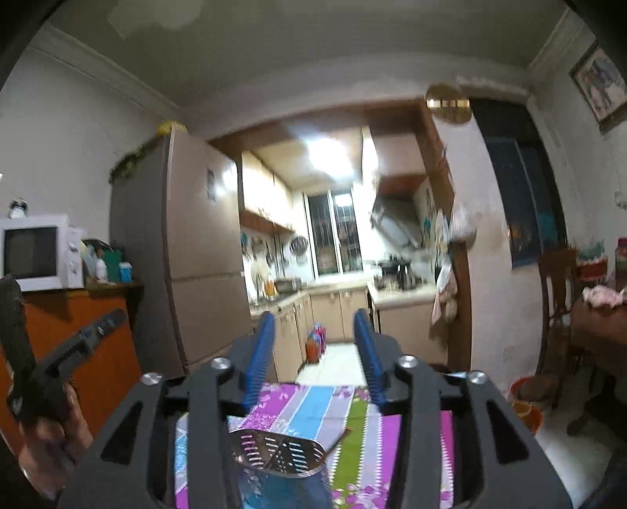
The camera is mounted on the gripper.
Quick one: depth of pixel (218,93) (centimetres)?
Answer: 148.9cm
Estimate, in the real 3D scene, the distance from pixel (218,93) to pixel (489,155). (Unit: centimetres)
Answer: 212.0cm
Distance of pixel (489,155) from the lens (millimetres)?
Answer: 1248mm
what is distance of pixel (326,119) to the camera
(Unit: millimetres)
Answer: 1470mm
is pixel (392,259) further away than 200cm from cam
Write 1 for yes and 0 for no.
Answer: 1
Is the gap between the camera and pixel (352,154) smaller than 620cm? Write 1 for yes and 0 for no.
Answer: 1
